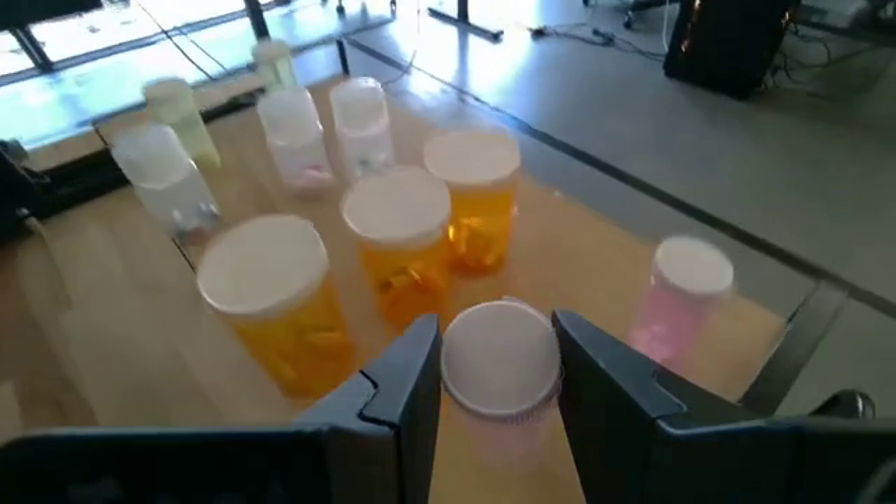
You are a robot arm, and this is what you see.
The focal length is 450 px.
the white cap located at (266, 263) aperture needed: 0.044 m.
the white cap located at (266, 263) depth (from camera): 0.163 m.
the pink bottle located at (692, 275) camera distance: 0.162 m.
